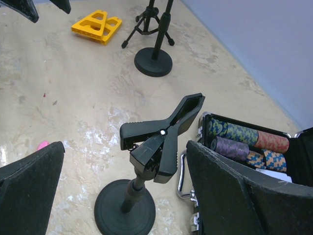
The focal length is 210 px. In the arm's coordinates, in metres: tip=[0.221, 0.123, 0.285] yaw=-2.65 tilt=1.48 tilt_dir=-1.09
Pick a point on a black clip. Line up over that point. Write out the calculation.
Black clip: at (161, 140)
Going straight down, the gripper lands at: (106, 233)
Error right in the image ≈ 0.029 m
Error up in the image ≈ 0.015 m
Image right, in the arm's axes = (cos(yaw), sin(yaw)) = (cos(-2.65), sin(-2.65)) = (-0.882, -0.472)
Image up, in the arm's axes = (-sin(yaw), cos(yaw)) = (0.472, -0.882)
Move = error right · image right + error up · image up = 0.029 · (-0.882, -0.472) + 0.015 · (0.472, -0.882) = (-0.018, -0.027) m
New position = tip + move = (0.221, 0.123) + (-0.018, -0.027) = (0.203, 0.096) m
Distance to move = √((-0.018)² + (-0.027)²) = 0.032 m
Lined up before moving (within 0.02 m)? 0.032 ≥ 0.02, so no
